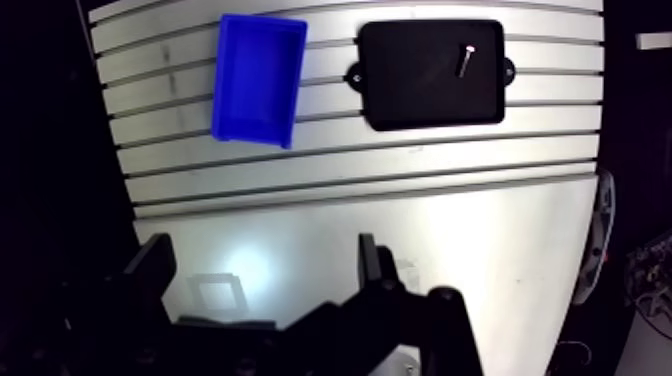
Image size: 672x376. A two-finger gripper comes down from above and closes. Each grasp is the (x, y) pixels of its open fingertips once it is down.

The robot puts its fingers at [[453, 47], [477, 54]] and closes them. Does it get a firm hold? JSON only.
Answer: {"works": true}

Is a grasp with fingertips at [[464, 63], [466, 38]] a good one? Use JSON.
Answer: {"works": false, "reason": "finger_hits_object"}

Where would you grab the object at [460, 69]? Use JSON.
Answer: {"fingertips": [[451, 51], [477, 55]]}

